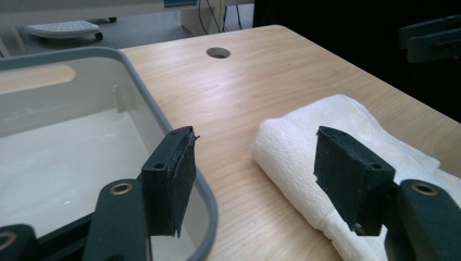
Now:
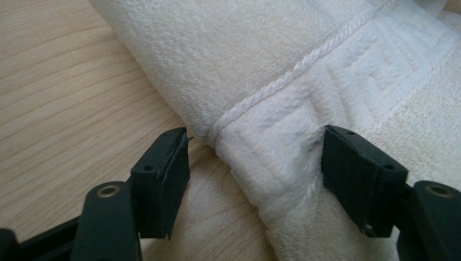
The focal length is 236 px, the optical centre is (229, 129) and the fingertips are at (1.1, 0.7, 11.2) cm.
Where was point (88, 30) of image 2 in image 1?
[240, 161]
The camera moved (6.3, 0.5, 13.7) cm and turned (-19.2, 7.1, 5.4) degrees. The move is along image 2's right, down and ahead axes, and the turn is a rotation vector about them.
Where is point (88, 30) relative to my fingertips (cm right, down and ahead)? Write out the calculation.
Match in image 1: (240, 161)
Lens distortion: small
Without the rotation = (240, 161) rotated by (19.2, -7.1, -5.4) degrees = (210, 81)
Parallax in x = 210 - 88 = 122 px
Pixels from centre = 210 - 229 = -19 px
Depth = (focal length * move right - pixels from centre * move ahead) / parallax = (236 * 6.3 - (-19) * 13.7) / 122 = (1486.8 - (-260.3)) / 122 = 1747.1 / 122 = 14.3 cm
Right of the camera = (x - centre x) * depth / focal length = (88 - 229) * 14.3 / 236 = -8.5 cm
Down from the camera = (y - centre y) * depth / focal length = (30 - 129) * 14.3 / 236 = -6.0 cm
Offset = (right, down, depth) - fingertips = (-8.5, -6.0, 14.3) - (1.1, 0.7, 11.2) = (-9.6, -6.7, 3.1) cm
Between the fingers? no
